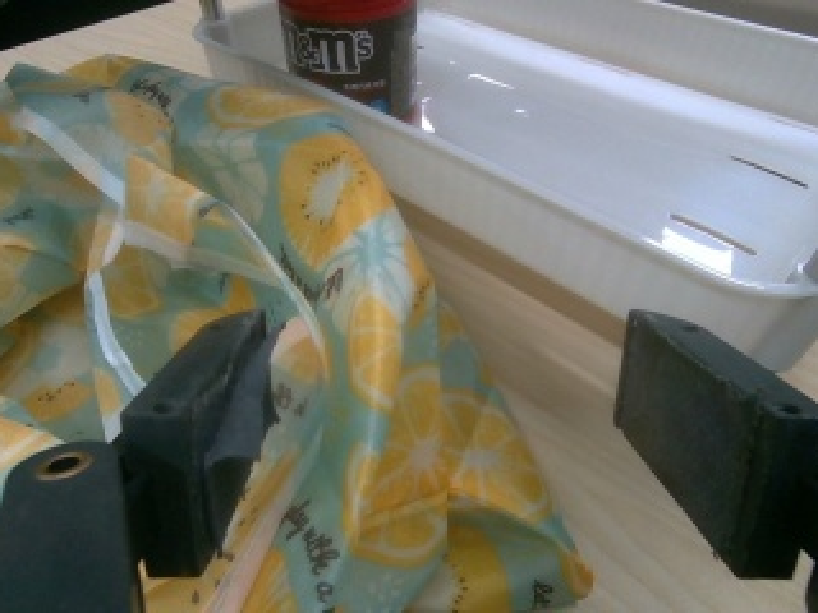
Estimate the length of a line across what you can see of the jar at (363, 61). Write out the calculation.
Actual size ≈ 6.1 cm
Endpoints: (287, 61), (415, 61)
Size in the image = 415 − 287 = 128 px
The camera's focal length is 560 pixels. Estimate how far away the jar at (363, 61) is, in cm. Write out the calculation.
Distance = focal length × actual size / size in the image = 560 × 6.1 / 128 = 26.7 cm
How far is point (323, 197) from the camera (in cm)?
15.7
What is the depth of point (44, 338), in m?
0.229
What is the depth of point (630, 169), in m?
0.264
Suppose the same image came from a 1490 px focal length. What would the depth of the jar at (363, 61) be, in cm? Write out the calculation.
Distance = focal length × actual size / size in the image = 1490 × 6.1 / 128 = 71.0 cm
